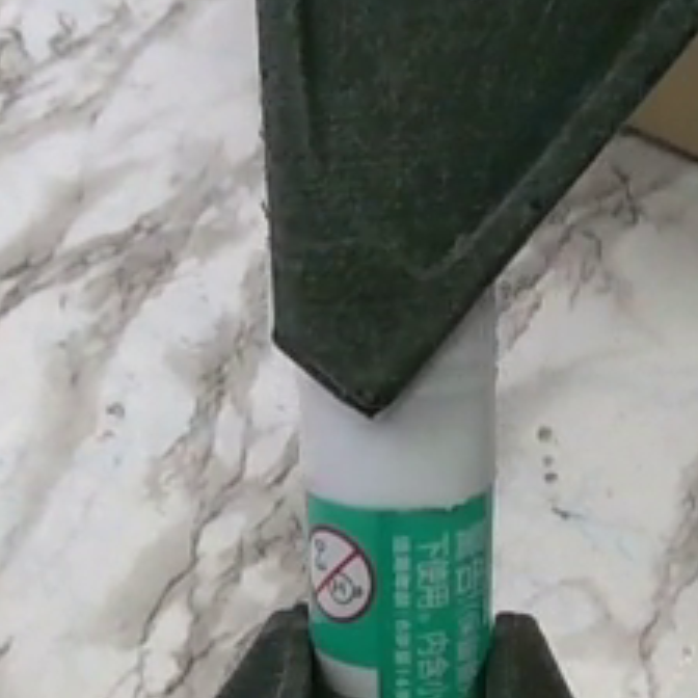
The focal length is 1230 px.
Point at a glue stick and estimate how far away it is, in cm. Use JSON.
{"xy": [400, 481], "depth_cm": 11.5}
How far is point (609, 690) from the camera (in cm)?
41.1
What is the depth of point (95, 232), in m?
0.531
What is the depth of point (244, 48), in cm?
60.3
